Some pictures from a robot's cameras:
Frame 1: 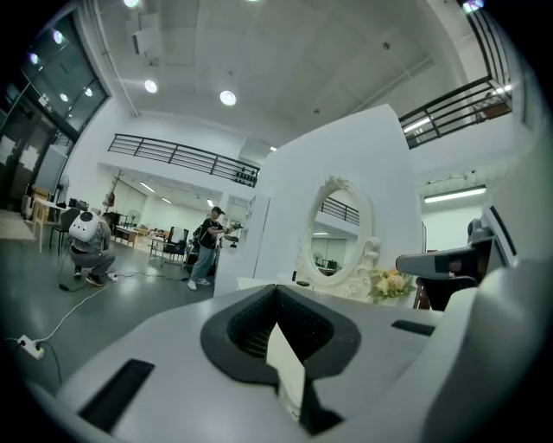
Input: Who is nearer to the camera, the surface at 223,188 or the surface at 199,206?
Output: The surface at 223,188
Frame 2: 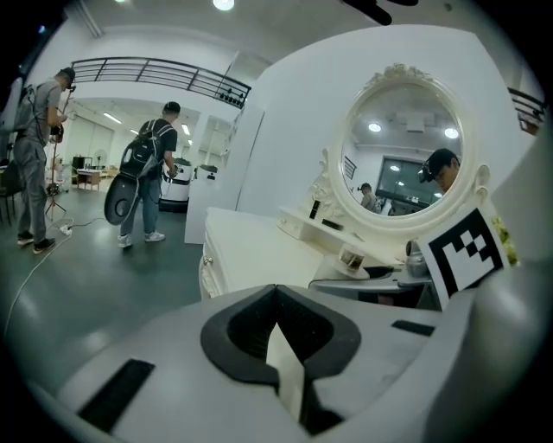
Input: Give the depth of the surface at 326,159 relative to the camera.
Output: 0.53 meters
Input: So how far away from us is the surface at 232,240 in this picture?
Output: 0.33 meters
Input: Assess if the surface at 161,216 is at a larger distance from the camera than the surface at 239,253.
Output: Yes
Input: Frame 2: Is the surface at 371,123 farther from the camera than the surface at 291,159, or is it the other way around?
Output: The surface at 291,159
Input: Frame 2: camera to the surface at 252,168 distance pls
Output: 1.35 meters
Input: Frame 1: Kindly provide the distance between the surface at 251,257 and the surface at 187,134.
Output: 4.61 meters
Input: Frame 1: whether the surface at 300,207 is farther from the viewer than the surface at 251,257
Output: No
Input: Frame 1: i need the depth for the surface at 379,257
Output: 0.48 meters
